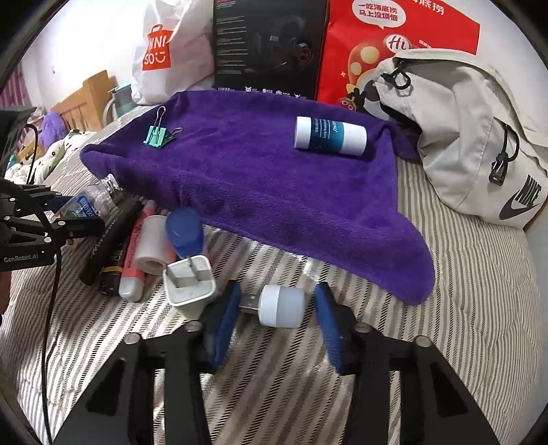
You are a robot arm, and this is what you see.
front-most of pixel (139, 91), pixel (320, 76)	Pixel (320, 76).
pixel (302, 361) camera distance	101mm.
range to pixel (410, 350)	62mm.
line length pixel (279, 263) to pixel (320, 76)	305mm.
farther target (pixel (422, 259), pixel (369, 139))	Pixel (369, 139).
